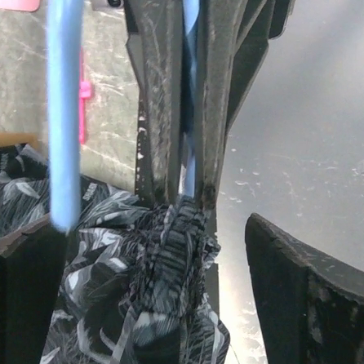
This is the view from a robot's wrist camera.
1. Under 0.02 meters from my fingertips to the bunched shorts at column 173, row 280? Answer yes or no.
No
